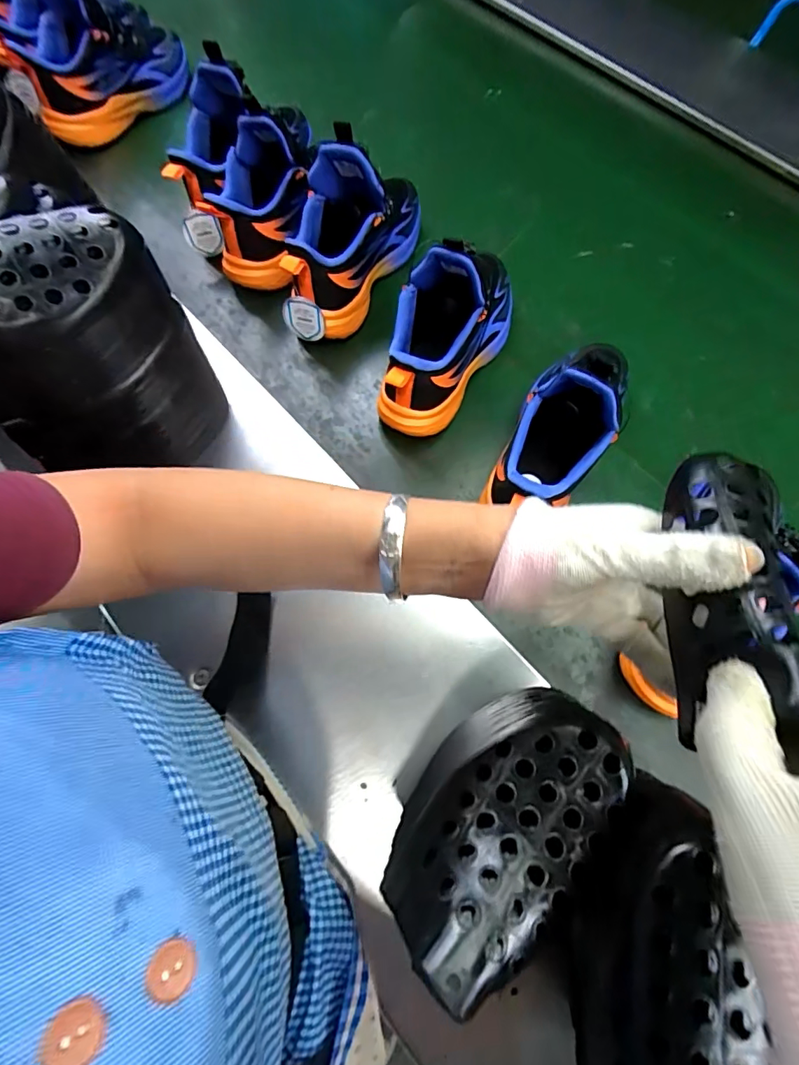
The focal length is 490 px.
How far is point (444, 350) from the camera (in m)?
0.454
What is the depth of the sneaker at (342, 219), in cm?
53.6
